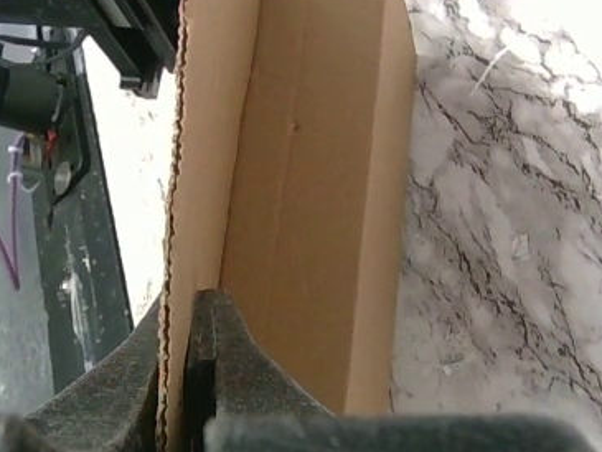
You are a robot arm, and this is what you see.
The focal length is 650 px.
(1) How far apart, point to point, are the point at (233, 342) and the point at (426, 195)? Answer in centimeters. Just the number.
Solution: 21.3
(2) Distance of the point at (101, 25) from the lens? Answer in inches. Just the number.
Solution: 9.5
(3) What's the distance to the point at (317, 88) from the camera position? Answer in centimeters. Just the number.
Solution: 20.7
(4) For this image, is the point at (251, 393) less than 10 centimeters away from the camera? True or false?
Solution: true
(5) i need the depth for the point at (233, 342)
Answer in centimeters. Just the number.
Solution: 10.6
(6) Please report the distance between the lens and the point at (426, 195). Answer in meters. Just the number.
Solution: 0.305
